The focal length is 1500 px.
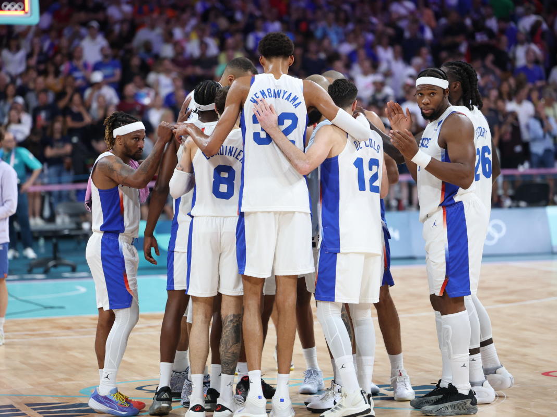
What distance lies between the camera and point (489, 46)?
131 feet

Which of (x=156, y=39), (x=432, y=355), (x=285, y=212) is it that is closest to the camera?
(x=285, y=212)

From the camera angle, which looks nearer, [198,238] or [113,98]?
[198,238]

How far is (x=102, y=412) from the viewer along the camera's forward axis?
10962mm

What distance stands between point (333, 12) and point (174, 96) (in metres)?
9.23

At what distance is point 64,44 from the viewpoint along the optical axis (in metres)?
33.6

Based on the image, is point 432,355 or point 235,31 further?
point 235,31

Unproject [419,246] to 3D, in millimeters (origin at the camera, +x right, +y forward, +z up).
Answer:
(2665, 28405, -715)

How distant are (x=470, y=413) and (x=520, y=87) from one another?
26.0 m

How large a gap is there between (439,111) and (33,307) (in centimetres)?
1039

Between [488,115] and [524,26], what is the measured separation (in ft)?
27.1

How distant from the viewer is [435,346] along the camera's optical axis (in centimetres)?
1518

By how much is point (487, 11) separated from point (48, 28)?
1320 cm

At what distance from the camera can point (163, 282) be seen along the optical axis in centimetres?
2416

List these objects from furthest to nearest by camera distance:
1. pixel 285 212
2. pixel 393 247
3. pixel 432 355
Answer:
pixel 393 247 > pixel 432 355 > pixel 285 212

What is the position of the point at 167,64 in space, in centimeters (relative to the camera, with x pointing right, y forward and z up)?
(-250, 3375, 323)

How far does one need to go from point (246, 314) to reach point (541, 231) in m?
19.6

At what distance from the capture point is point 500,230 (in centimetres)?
2884

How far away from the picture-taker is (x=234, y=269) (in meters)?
10.8

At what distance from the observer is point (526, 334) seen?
16.1 m

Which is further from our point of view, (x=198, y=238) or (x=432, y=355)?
(x=432, y=355)

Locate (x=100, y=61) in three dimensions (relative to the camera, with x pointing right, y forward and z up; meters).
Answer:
(-3.97, 33.50, 3.29)

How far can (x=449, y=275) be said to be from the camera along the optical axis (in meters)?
10.9
